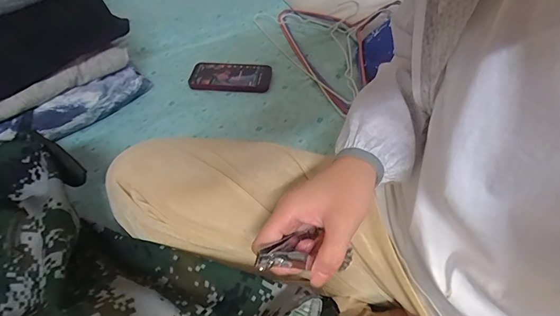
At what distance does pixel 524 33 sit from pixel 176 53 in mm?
746

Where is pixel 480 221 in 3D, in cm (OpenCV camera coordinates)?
(14.9, 4.7, 26.0)

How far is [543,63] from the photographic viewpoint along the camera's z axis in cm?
17.9

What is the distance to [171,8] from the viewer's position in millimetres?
970

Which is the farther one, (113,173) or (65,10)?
(65,10)

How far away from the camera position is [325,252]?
27.5 centimetres

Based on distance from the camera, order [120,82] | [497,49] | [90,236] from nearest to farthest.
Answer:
[497,49]
[90,236]
[120,82]

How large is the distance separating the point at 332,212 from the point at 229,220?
5.42 inches

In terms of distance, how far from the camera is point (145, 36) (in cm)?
85.9

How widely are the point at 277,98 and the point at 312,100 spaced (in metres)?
0.068

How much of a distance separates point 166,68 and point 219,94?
0.163 m

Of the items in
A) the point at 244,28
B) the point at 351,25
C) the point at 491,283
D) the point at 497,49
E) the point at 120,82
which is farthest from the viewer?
the point at 244,28

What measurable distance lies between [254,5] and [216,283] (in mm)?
785

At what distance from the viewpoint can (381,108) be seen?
1.092 ft

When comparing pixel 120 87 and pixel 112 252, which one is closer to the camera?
pixel 112 252

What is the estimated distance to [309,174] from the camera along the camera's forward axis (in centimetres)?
42.3

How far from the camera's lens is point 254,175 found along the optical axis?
0.404 m

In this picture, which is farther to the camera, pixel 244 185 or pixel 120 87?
pixel 120 87

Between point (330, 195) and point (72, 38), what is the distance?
55.7 centimetres

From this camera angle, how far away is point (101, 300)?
0.310 m

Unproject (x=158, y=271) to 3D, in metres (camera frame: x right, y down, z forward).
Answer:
(-0.137, 0.127, 0.395)

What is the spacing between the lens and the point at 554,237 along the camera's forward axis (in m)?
0.216

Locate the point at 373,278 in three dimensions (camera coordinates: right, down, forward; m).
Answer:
(0.107, 0.137, 0.403)
